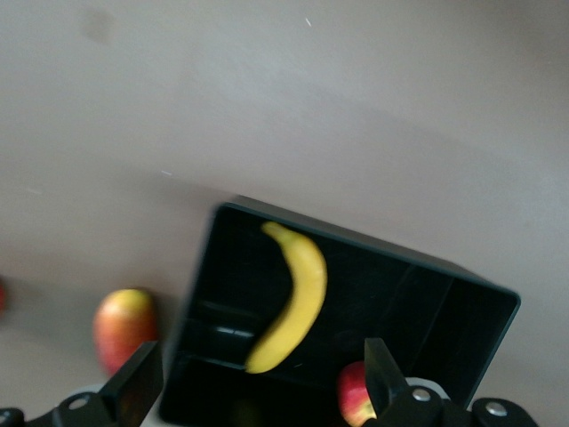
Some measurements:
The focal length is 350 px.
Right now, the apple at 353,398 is 31 centimeters from the gripper tips.
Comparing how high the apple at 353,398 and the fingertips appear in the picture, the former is lower.
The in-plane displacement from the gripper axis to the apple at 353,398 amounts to 9 centimeters right and 18 centimeters down.
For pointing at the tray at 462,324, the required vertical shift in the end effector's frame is down.
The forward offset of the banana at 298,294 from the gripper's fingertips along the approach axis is 23 centimeters.
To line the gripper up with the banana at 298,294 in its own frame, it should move 2 centimeters right and 5 centimeters down.
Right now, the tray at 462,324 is 33 centimeters from the gripper tips.
